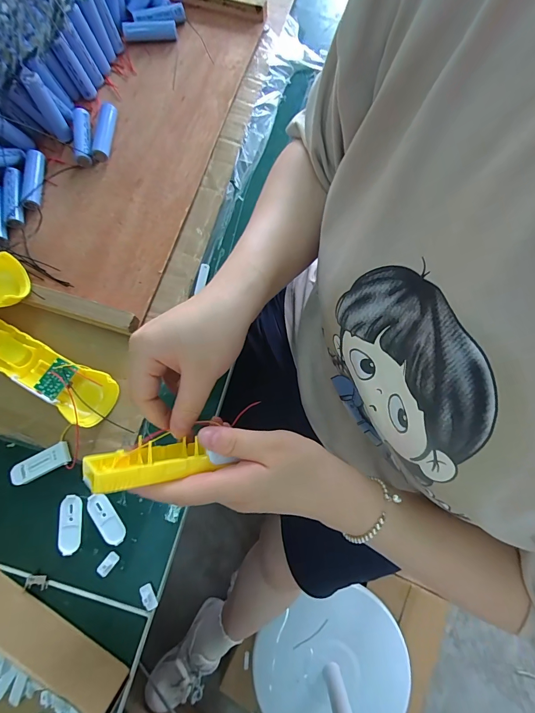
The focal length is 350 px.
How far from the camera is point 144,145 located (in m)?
0.418

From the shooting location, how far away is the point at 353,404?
338mm

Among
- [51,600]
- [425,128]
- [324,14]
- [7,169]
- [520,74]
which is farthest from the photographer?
[324,14]

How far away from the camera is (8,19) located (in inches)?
14.75

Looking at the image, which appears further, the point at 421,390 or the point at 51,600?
the point at 51,600

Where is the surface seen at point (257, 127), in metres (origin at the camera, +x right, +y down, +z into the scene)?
(-0.013, -0.291, 0.444)

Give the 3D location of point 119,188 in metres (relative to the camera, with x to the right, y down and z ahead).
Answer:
(-0.171, -0.194, 0.404)

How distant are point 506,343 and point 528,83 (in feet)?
0.369

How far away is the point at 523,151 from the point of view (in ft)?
0.492

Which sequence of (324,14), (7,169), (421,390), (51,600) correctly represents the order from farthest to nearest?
(324,14), (7,169), (51,600), (421,390)

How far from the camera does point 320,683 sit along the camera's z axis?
0.810 meters

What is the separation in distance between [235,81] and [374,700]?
3.988 feet

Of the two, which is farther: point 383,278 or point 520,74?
point 383,278

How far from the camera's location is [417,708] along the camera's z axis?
0.874 metres

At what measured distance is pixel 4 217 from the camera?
374 mm

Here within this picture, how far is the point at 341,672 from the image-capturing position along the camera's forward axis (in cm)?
80.4

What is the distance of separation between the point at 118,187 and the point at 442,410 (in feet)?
1.336

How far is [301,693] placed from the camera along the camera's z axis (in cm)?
80.5

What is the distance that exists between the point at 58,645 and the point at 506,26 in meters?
0.467

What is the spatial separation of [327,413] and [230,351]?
185mm

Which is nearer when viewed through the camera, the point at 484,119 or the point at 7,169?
the point at 484,119

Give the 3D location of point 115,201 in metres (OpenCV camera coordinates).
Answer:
(-0.174, -0.177, 0.400)

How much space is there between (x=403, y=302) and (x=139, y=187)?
0.337 metres
